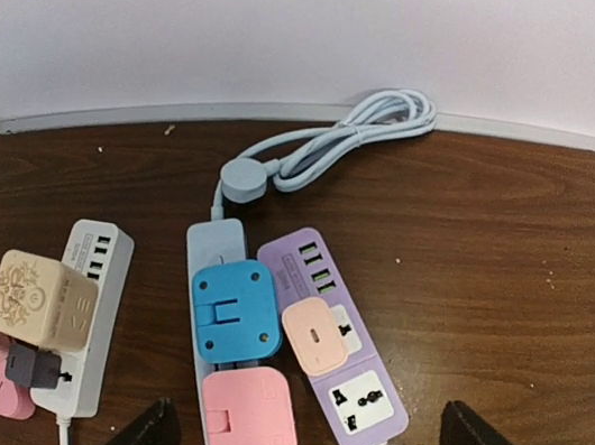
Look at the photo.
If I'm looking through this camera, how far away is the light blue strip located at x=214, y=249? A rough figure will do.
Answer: 273 mm
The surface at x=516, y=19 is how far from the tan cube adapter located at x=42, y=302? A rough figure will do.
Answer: 410 mm
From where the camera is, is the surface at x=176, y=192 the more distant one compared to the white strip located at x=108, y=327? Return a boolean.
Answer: True
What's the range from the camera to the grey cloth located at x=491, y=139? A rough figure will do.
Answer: Grey cloth not visible
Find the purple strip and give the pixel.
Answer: x=351, y=398
